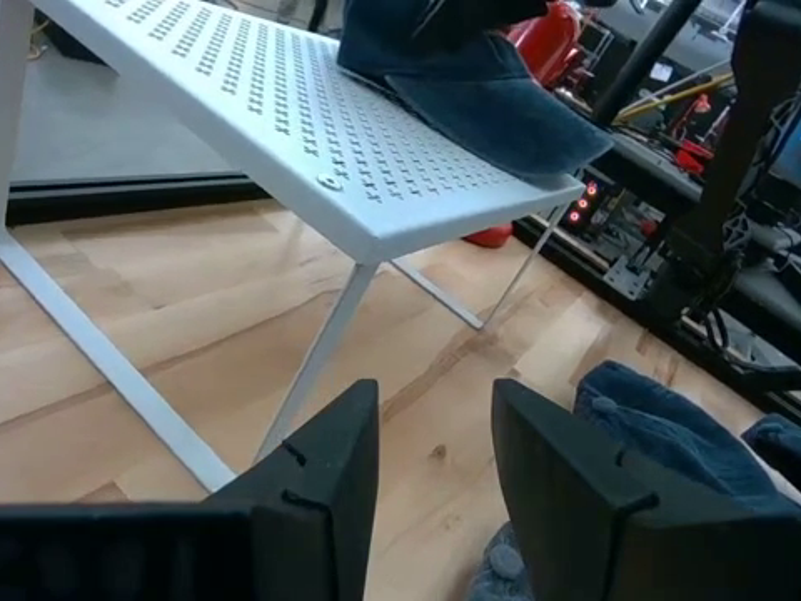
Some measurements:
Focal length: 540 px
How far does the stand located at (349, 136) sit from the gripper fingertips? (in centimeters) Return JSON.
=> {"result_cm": 15.8}
